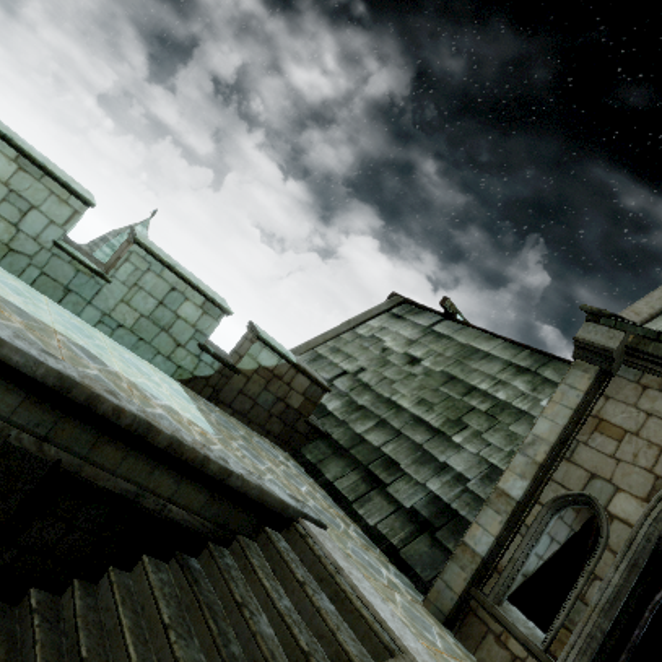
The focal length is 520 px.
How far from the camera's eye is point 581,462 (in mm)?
7674

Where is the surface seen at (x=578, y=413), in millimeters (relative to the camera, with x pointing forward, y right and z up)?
(7966, 3527, -1137)

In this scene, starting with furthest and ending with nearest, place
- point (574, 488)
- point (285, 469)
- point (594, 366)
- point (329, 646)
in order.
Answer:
point (285, 469)
point (594, 366)
point (574, 488)
point (329, 646)

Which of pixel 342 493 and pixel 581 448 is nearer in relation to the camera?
pixel 581 448

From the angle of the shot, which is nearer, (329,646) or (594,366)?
(329,646)

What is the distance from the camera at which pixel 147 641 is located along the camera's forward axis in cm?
539

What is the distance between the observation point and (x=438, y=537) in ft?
30.6

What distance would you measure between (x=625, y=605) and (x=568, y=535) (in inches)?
91.8

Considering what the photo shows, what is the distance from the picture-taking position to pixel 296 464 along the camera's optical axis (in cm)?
1125

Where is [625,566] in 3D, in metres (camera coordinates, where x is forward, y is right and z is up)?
(6.76, 3.42, -2.71)

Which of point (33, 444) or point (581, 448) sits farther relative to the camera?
point (581, 448)

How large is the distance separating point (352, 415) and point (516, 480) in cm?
516

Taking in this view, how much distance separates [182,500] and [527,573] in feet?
18.0

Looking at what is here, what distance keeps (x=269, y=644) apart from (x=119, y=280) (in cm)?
589

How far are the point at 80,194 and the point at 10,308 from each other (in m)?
2.67

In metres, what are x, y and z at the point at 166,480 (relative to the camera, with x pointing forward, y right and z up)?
(6.09, -1.90, -1.68)

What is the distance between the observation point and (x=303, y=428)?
1185 cm

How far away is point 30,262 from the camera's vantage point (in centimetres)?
785

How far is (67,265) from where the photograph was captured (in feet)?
26.8

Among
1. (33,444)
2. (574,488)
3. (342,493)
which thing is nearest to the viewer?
(33,444)

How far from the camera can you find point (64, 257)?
8.10 meters

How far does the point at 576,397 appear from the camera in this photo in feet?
26.3

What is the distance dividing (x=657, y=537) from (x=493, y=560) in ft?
6.61
